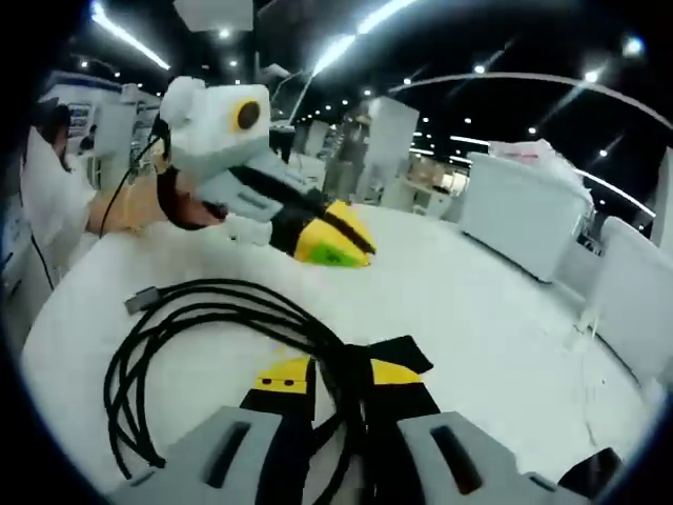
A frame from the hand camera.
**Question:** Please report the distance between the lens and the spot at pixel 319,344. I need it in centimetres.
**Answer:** 13.8 centimetres.

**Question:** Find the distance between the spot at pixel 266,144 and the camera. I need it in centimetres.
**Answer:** 16.5 centimetres.

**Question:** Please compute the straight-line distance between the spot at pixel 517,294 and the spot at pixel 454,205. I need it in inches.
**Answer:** 70.8 inches.

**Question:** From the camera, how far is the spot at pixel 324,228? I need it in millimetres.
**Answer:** 141 millimetres.

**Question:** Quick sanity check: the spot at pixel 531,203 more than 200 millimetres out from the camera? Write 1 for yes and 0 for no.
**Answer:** 1

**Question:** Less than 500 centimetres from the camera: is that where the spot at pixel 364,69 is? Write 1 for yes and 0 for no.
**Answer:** 1

